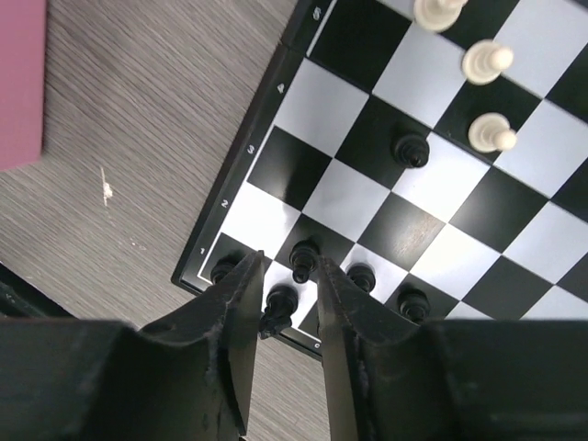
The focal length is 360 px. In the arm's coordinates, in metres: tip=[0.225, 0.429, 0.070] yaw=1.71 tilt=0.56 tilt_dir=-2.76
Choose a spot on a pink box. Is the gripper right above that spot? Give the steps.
Pink box: pixel (23, 17)
Going straight down, the gripper lands at: (300, 232)
Offset right in the image ≈ -0.130 m
Offset up in the image ≈ 0.099 m
Image right, in the arm's axes = (cos(yaw), sin(yaw)) = (cos(1.71), sin(1.71)) = (-0.139, 0.990)
Image up, in the arm's axes = (-sin(yaw), cos(yaw)) = (-0.990, -0.139)
Move = offset right × image right + offset up × image up = -0.130 × (-0.139, 0.990) + 0.099 × (-0.990, -0.139) = (-0.080, -0.142) m
Goal = tip + move = (0.225, 0.429) + (-0.080, -0.142) = (0.145, 0.287) m
Distance to move = √((-0.080)² + (-0.142)²) = 0.163 m
Lined up (within 0.02 m)? 0.163 ≥ 0.02, so no
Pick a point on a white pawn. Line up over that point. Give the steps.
White pawn: pixel (491, 133)
Going straight down, the gripper lands at: (300, 232)
Offset right in the image ≈ 0.078 m
Offset up in the image ≈ 0.053 m
Image right, in the arm's axes = (cos(yaw), sin(yaw)) = (cos(1.71), sin(1.71)) = (-0.139, 0.990)
Image up, in the arm's axes = (-sin(yaw), cos(yaw)) = (-0.990, -0.139)
Move = offset right × image right + offset up × image up = 0.078 × (-0.139, 0.990) + 0.053 × (-0.990, -0.139) = (-0.063, 0.070) m
Goal = tip + move = (0.225, 0.429) + (-0.063, 0.070) = (0.162, 0.499) m
Distance to move = √((-0.063)² + 0.070²) = 0.094 m
Lined up to begin with (within 0.02 m)? 0.094 ≥ 0.02, so no
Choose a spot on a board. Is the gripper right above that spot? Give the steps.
Board: pixel (482, 231)
Going straight down, the gripper lands at: (300, 232)
Offset right in the image ≈ 0.088 m
Offset up in the image ≈ 0.005 m
Image right, in the arm's axes = (cos(yaw), sin(yaw)) = (cos(1.71), sin(1.71)) = (-0.139, 0.990)
Image up, in the arm's axes = (-sin(yaw), cos(yaw)) = (-0.990, -0.139)
Move = offset right × image right + offset up × image up = 0.088 × (-0.139, 0.990) + 0.005 × (-0.990, -0.139) = (-0.017, 0.086) m
Goal = tip + move = (0.225, 0.429) + (-0.017, 0.086) = (0.208, 0.515) m
Distance to move = √((-0.017)² + 0.086²) = 0.088 m
Lined up (within 0.02 m)? 0.088 ≥ 0.02, so no
